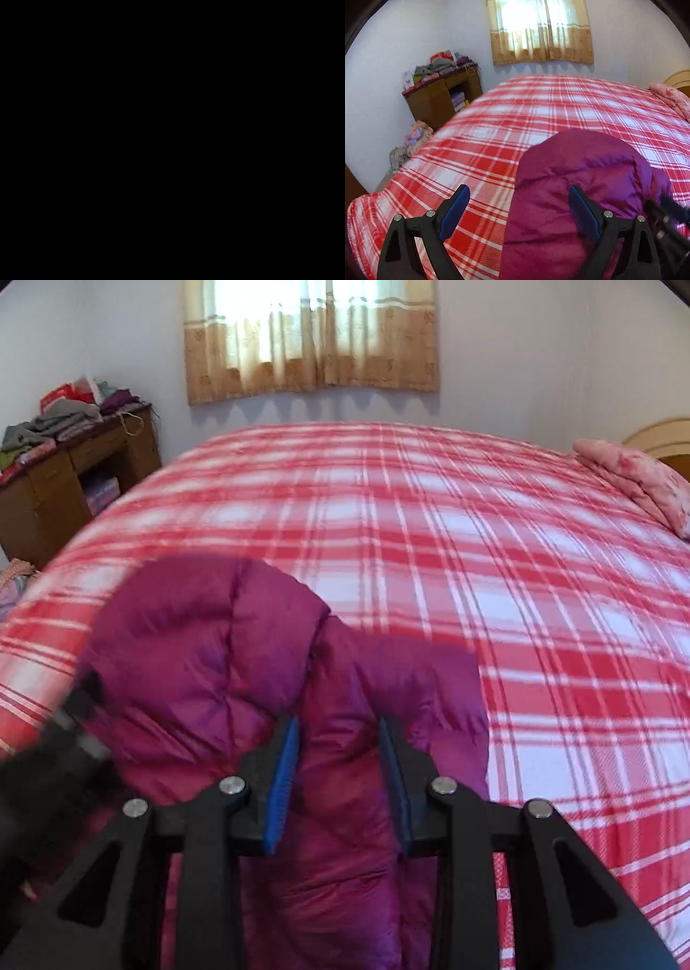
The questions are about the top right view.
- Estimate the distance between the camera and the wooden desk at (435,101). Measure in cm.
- In this image, the depth of the wooden desk at (435,101) is roughly 127.2 cm.
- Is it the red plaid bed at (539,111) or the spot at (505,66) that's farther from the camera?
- Of the red plaid bed at (539,111) and the spot at (505,66), the camera is farther from the spot at (505,66).
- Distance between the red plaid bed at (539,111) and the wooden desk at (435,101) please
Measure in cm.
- The Euclidean distance from the red plaid bed at (539,111) to the wooden desk at (435,101) measures 141.9 cm.
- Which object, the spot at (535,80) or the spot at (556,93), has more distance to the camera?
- Between the spot at (535,80) and the spot at (556,93), the greater distance from the camera belongs to the spot at (535,80).
